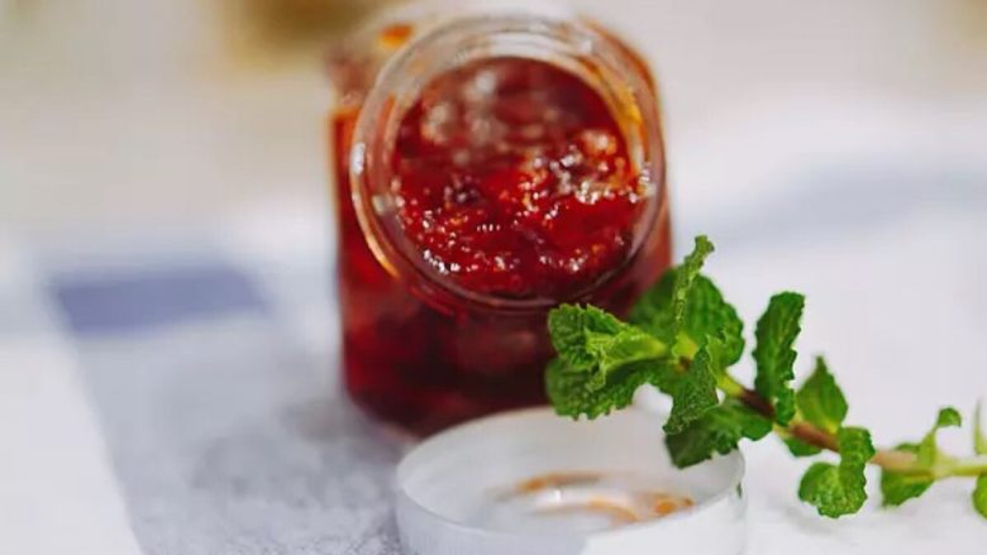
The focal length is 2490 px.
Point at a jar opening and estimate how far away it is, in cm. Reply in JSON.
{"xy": [468, 57], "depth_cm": 46.9}
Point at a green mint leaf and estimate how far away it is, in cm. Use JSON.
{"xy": [778, 353], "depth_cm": 42.3}
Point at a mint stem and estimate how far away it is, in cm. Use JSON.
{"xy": [829, 439], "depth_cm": 42.6}
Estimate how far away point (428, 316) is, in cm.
45.9
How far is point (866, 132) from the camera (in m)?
0.65
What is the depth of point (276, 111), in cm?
68.6
